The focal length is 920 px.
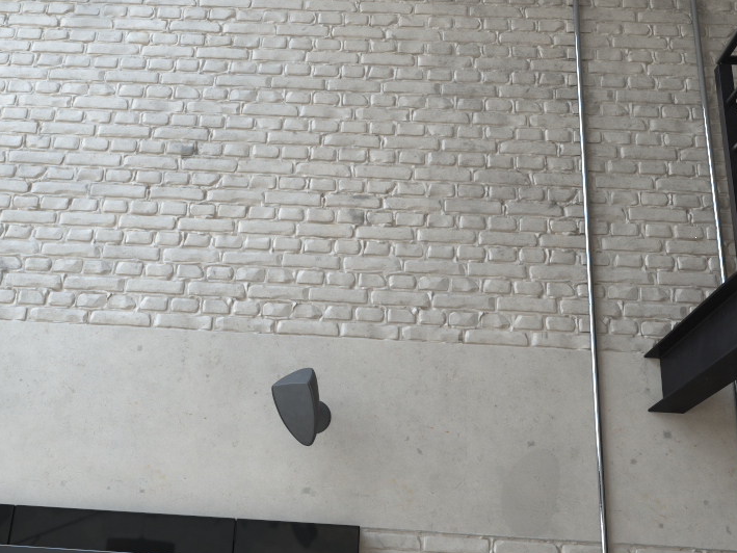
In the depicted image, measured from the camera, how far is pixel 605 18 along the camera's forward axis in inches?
180

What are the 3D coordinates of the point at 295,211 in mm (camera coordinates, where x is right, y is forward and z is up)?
(-330, 4149, 294)

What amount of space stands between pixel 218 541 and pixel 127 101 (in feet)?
6.92

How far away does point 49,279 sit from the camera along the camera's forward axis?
13.1 feet

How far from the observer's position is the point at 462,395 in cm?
387

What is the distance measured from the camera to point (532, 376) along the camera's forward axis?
154 inches

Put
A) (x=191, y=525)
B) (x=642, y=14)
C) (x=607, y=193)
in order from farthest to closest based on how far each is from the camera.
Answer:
(x=642, y=14) → (x=607, y=193) → (x=191, y=525)

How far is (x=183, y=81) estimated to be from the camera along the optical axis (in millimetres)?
4382

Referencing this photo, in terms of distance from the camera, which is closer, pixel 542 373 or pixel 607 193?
pixel 542 373

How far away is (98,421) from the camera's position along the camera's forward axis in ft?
12.4

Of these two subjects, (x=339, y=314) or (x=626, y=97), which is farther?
(x=626, y=97)

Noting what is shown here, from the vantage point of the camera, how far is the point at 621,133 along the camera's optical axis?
434 cm

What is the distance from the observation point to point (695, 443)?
3826 mm

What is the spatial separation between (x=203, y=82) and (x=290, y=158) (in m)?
0.60

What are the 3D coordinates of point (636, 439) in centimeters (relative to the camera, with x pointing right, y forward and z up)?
(109, 382, -66)

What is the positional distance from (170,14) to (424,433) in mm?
2412

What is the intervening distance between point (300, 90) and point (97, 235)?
3.88ft

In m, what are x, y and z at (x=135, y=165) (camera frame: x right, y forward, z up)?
(-1.08, 4.21, 0.51)

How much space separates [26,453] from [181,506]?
685 mm

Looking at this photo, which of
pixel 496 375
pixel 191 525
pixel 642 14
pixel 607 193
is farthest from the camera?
pixel 642 14

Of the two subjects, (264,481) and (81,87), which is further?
(81,87)

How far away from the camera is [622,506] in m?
3.72

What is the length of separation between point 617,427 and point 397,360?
937mm
